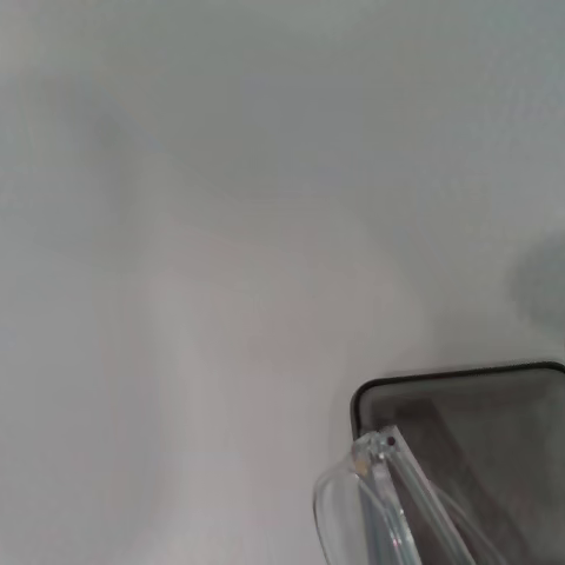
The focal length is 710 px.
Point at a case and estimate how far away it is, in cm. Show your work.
Location: (478, 406)
Endpoints: (466, 369), (484, 537)
Apparent span = sqrt((484 - 466)^2 + (537 - 369)^2) = 169 px
Real span ≈ 5.3 cm
Distance from the camera = focal length * real span / apparent span = 710 * 5.3 / 169 = 22.3 cm
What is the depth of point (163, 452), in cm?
24.7
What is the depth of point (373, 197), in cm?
26.1
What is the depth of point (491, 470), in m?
0.230
